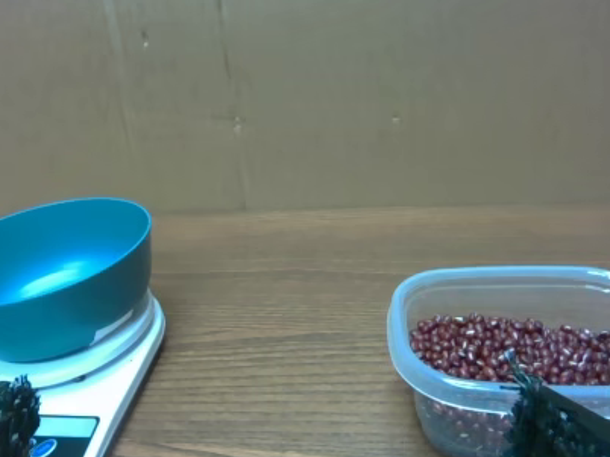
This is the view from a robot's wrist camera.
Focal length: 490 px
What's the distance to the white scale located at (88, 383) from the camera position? around 34.2 centimetres
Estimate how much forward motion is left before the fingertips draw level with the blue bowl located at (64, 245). around 32.5 centimetres
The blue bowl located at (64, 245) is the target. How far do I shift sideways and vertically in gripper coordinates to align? left: 19.6 centimetres and down: 12.7 centimetres
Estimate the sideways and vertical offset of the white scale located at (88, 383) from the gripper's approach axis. left: 13.4 centimetres and down: 16.9 centimetres
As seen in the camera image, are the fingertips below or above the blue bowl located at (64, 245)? below
